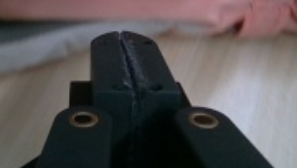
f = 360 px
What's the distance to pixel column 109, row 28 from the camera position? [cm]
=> 12.4 centimetres
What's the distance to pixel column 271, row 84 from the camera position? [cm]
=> 17.2 centimetres
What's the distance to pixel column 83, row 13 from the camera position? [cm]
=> 12.3 centimetres
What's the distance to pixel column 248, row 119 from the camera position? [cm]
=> 16.2 centimetres
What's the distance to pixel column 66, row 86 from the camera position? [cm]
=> 14.2 centimetres
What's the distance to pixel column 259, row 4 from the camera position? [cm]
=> 15.8 centimetres
